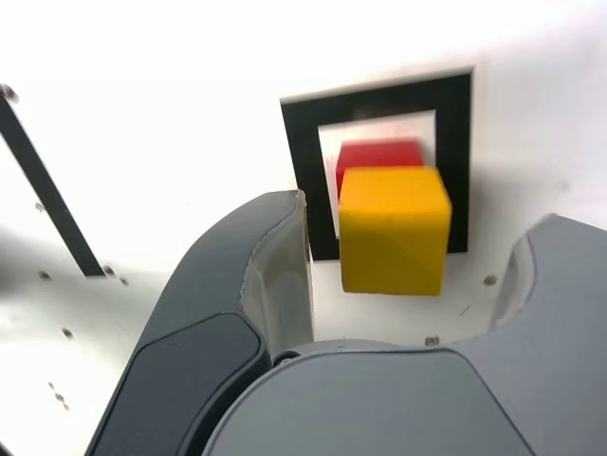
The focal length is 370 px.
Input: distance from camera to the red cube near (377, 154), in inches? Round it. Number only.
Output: 7
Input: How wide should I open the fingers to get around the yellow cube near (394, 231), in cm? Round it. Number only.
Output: 4
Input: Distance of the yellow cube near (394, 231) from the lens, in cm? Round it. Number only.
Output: 14
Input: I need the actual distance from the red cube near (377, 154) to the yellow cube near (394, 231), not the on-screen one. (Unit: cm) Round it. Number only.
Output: 6
